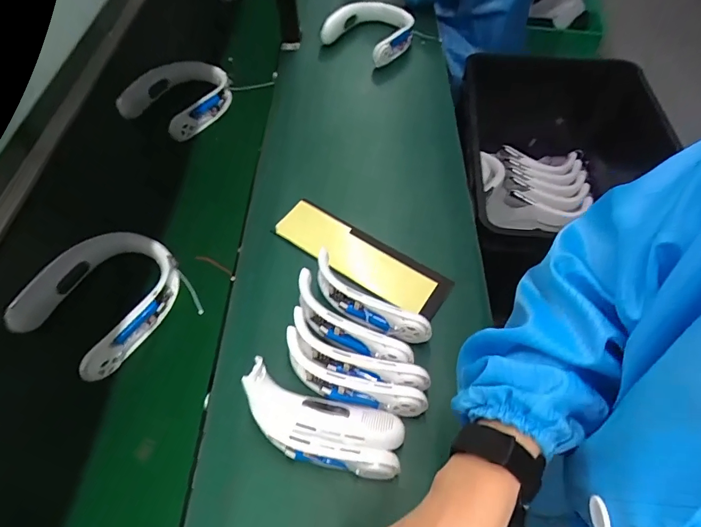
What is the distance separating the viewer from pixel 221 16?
1034 mm

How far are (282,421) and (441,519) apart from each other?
10.43 inches

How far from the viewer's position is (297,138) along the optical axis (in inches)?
41.60

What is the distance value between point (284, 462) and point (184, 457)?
0.200m

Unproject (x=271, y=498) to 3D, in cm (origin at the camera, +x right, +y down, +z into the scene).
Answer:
(-8.5, 25.2, 43.5)

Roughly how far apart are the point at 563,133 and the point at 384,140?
0.722 meters

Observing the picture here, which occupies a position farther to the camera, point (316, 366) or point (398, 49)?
point (398, 49)

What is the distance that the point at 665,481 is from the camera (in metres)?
0.190

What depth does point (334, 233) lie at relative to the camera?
2.306ft

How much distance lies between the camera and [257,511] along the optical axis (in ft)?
1.396

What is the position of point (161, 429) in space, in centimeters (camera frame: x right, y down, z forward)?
(-27.4, 23.9, 58.8)

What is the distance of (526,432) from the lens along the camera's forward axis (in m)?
0.269

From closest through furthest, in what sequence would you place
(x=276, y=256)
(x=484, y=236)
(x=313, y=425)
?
(x=313, y=425) < (x=276, y=256) < (x=484, y=236)

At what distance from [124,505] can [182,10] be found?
1.202 meters

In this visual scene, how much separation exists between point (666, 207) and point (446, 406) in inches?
14.66

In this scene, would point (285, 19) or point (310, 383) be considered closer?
point (310, 383)

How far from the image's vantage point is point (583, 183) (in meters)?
1.218

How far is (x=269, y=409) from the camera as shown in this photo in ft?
1.550

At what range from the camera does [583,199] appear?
1175mm

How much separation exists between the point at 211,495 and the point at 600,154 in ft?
4.822

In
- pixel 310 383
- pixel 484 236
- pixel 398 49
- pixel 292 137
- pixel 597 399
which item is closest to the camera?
pixel 597 399

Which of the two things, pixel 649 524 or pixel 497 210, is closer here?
pixel 649 524

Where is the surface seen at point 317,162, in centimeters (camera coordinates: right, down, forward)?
(-8.7, -26.8, 107.8)
